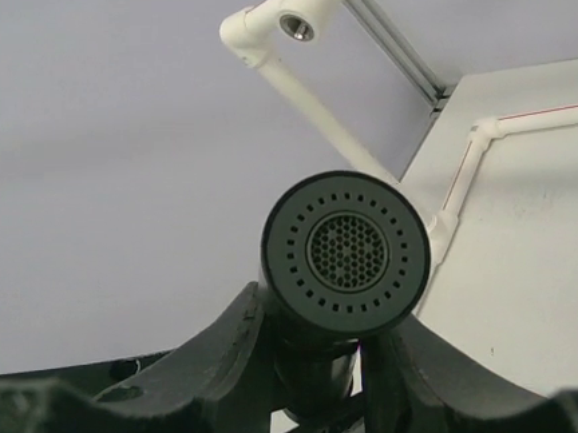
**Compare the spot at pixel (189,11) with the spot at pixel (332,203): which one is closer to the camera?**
the spot at pixel (332,203)

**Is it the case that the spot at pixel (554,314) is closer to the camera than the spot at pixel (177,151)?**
yep

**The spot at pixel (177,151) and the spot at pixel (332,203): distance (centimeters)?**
about 65.1 centimetres

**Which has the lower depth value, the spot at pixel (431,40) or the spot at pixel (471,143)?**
the spot at pixel (471,143)

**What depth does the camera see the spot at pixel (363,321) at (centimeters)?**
about 9.1 centimetres

